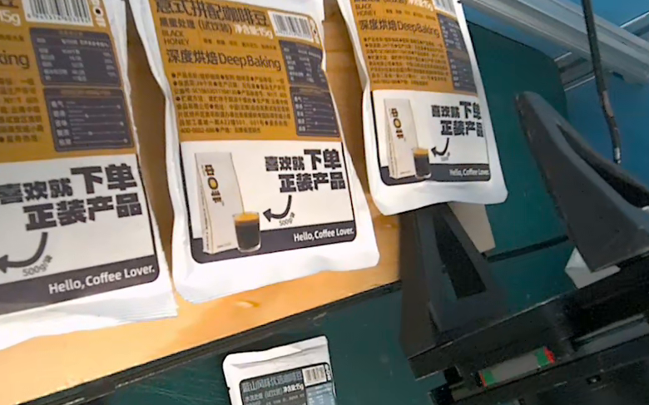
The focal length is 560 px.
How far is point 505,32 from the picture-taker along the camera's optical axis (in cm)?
63.6

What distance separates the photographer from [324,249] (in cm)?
22.6

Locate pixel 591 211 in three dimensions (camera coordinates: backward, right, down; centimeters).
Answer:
(-19.4, 8.6, 0.3)

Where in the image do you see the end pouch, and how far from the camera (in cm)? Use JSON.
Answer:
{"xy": [413, 72], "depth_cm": 27.7}

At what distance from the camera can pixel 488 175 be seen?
11.61 inches

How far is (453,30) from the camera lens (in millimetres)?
307

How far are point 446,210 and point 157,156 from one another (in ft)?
0.465

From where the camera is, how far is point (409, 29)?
284 mm

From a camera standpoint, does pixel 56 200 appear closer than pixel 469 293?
Yes

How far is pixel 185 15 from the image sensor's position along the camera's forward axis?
20.2cm

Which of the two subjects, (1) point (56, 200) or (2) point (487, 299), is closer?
(1) point (56, 200)

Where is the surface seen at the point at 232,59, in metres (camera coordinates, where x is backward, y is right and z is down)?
(-0.210, -0.036, -0.050)

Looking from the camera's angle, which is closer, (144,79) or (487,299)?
(144,79)

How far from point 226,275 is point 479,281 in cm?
12.1

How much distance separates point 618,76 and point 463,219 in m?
0.575

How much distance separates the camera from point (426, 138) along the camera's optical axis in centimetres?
27.2

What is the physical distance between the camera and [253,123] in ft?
0.689
